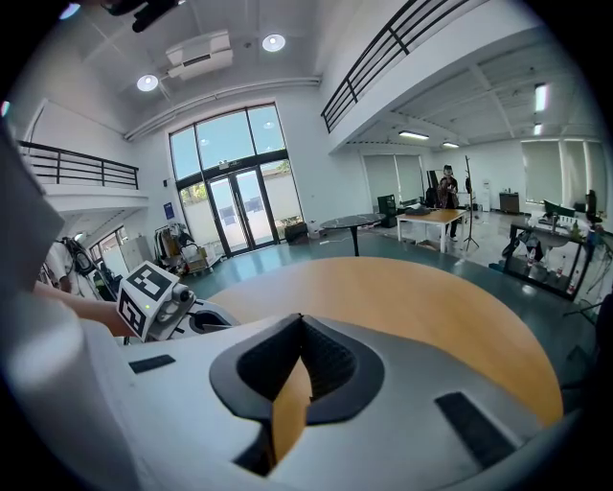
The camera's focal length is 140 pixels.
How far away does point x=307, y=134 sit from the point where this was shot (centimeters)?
Estimated at 337.1 cm.
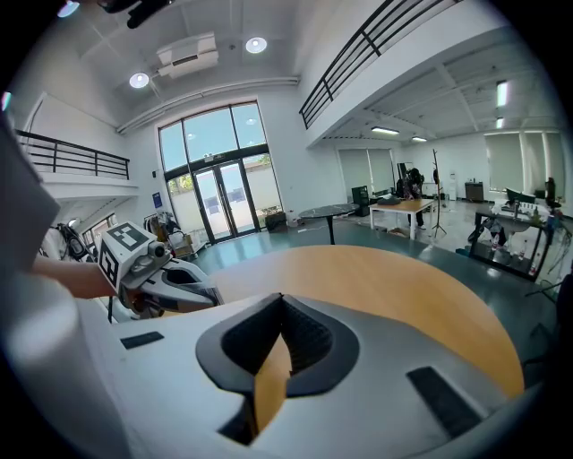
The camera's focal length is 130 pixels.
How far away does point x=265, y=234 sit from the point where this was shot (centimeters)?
Estimated at 372.7 cm.
